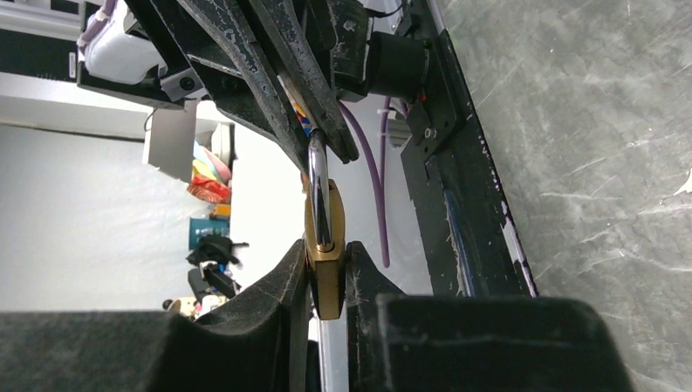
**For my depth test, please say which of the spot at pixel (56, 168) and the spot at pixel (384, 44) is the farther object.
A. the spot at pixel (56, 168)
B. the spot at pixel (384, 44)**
A

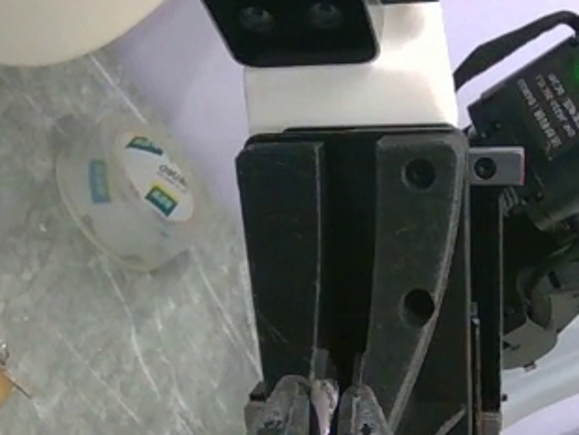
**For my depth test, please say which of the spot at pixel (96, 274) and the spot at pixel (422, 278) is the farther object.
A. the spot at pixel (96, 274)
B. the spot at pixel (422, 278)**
A

